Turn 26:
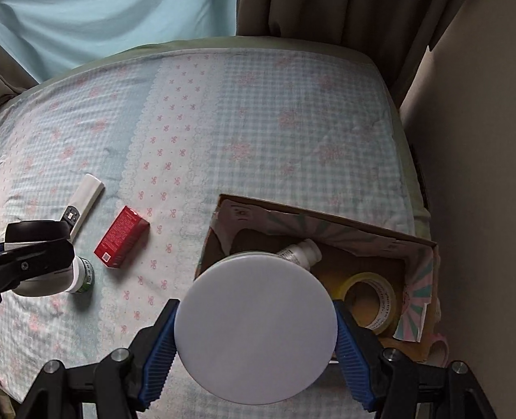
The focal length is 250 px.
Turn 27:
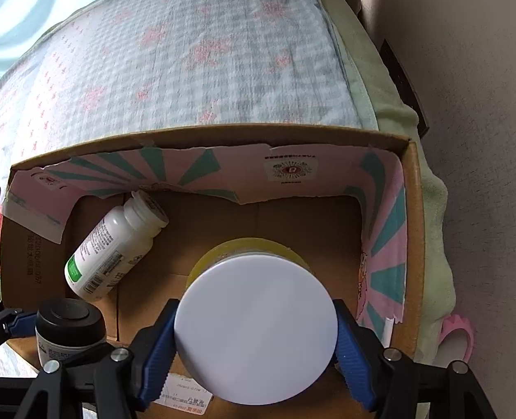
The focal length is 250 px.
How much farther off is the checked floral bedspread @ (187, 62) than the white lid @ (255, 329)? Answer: About 16.4 cm
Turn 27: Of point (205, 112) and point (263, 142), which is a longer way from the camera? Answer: Point (205, 112)
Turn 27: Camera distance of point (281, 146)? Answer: About 12.0 cm
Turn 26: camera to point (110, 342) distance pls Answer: About 33.8 cm
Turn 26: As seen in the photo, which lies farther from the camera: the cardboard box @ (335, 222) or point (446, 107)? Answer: Point (446, 107)
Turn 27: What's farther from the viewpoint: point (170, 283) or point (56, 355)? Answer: Point (170, 283)
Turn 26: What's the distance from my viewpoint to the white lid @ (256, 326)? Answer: About 8.9 cm
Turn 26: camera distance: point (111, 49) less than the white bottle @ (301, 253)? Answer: Nope
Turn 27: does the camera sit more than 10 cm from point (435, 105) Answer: Yep
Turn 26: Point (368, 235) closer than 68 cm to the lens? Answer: Yep
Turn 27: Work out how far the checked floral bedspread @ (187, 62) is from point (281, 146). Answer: About 21.8 cm
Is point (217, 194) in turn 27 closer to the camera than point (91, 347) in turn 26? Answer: Yep
